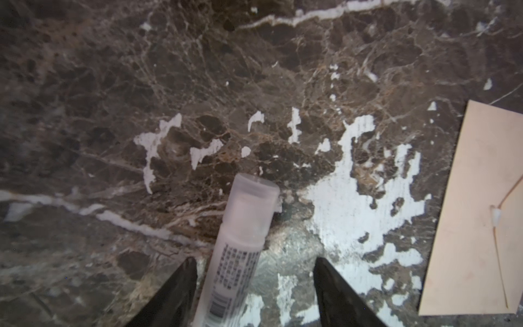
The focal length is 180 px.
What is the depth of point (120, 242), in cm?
10.2
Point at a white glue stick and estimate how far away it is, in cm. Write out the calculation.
Pixel: (222, 316)
Endpoints: (213, 248), (257, 261)
Span in pixels = sqrt((257 - 213)**2 + (261 - 248)**2) = 46 px
Actual span ~ 2.4 cm
Distance from the camera = focal length * actual span / span in pixels = 180 * 2.4 / 46 = 9.4 cm
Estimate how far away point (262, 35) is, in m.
0.104
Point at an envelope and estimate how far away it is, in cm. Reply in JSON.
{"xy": [465, 259], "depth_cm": 15.0}
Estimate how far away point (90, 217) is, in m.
0.098
